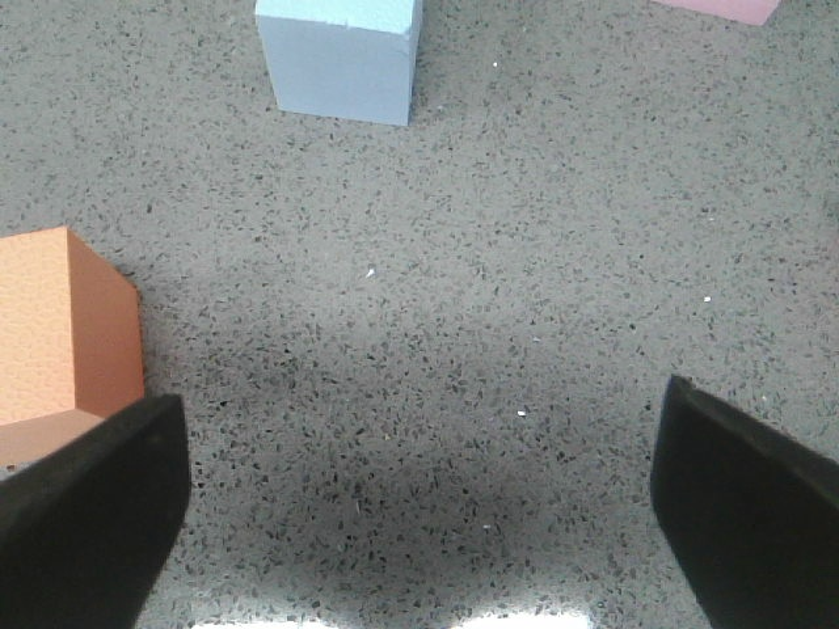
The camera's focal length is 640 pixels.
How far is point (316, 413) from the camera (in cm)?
25.0
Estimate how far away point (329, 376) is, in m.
0.255
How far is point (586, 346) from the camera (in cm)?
26.3
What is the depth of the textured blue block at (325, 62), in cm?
26.7
